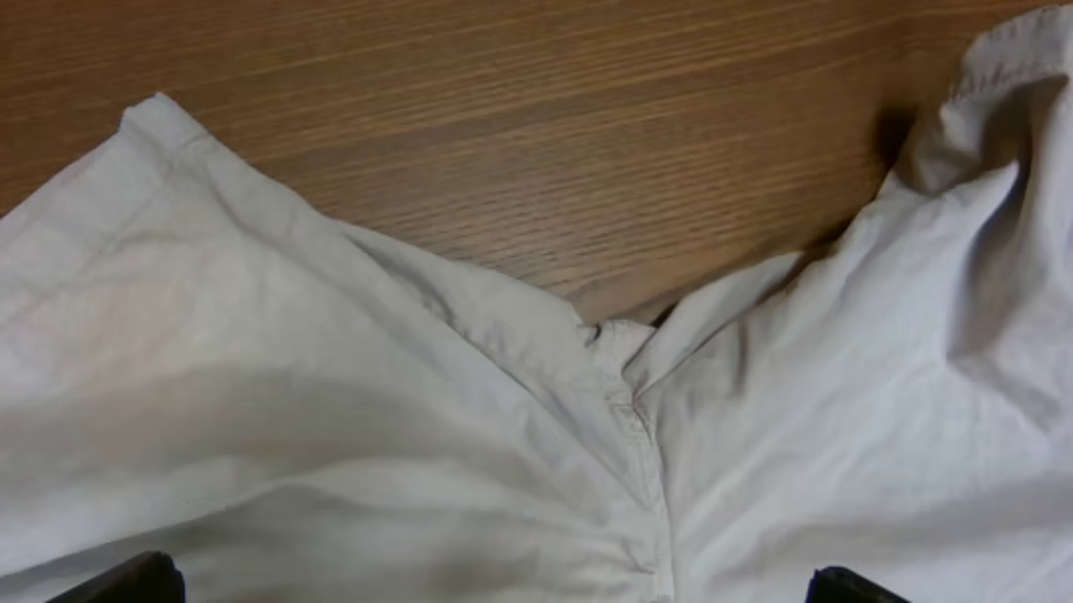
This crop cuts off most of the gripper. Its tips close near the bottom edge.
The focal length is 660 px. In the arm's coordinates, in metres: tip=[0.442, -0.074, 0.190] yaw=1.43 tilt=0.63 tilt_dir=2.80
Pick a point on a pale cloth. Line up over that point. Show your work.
Pale cloth: pixel (499, 509)
Where the gripper would land: (429, 507)
Offset right in the picture: about 0.029 m
Offset up in the picture: about -0.001 m
Picture right, in the arm's axes = (cos(yaw), sin(yaw)) = (cos(1.43), sin(1.43)) = (0.140, 0.990)
Picture up, in the arm's axes = (-sin(yaw), cos(yaw)) = (-0.990, 0.140)
Move = offset right * picture right + offset up * picture up = 0.029 * (0.140, 0.990) + (-0.001) * (-0.990, 0.140) = (0.005, 0.029) m
Goal = tip + move = (0.442, -0.074) + (0.005, 0.029) = (0.447, -0.045) m
Length of the move = sqrt(0.005^2 + 0.029^2) = 0.029 m
Lined up before moving (within 0.02 m)? 0.029 >= 0.02, so no
